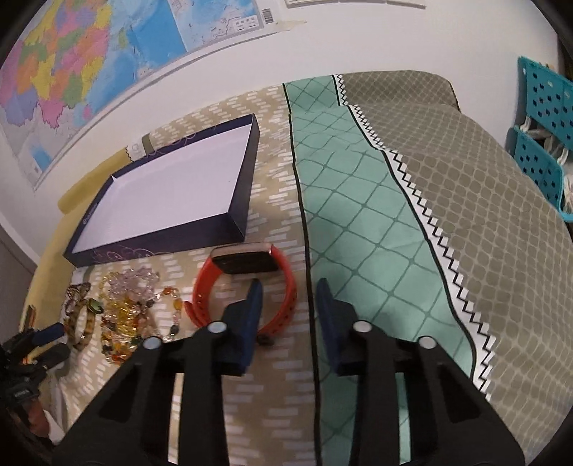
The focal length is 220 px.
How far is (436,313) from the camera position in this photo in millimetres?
97

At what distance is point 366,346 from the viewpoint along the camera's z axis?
6.6 cm

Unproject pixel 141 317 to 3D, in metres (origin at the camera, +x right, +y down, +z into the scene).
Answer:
(-0.114, 0.068, 0.134)

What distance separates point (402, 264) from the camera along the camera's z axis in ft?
0.403

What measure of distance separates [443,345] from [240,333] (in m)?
0.102

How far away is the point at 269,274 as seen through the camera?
0.142 metres

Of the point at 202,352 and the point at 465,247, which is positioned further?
the point at 465,247

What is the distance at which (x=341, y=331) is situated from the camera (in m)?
0.077

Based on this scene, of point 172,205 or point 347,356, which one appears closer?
point 347,356

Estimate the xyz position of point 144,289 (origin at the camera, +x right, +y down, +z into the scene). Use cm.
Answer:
(-12.7, 5.2, 15.9)

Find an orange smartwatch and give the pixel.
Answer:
[247,283]

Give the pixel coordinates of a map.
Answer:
(90, 57)

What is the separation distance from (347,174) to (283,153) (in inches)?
3.16

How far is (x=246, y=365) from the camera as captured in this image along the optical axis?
0.217 ft

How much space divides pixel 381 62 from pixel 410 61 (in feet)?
0.204

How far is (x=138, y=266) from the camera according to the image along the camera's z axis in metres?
0.179

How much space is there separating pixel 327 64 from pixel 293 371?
0.403 m

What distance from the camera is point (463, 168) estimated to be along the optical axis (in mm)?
151
